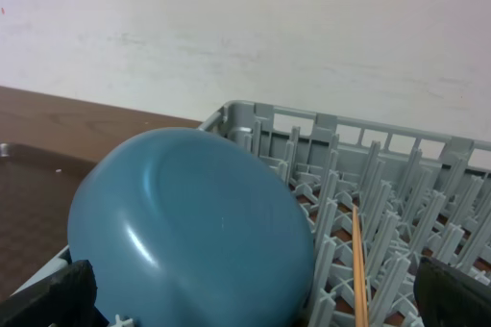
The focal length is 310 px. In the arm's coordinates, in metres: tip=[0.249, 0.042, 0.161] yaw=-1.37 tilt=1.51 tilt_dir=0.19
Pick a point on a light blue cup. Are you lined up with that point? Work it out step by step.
Light blue cup: at (187, 227)
Where the gripper would land if it went straight down: below the picture
Gap right in the picture ≈ -0.040 m
Gap up in the picture ≈ 0.087 m
Picture right, in the arm's axes = (cos(yaw), sin(yaw)) = (cos(-1.37), sin(-1.37)) = (0.199, -0.980)
Picture up, in the arm's axes = (-sin(yaw), cos(yaw)) = (0.980, 0.199)
Move = gap right * picture right + gap up * picture up = -0.040 * (0.199, -0.980) + 0.087 * (0.980, 0.199) = (0.077, 0.057) m
Goal = tip + move = (0.249, 0.042) + (0.077, 0.057) = (0.326, 0.099) m
Distance to move = sqrt(0.077^2 + 0.057^2) = 0.096 m
Lined up (within 0.02 m)? 0.096 >= 0.02, so no
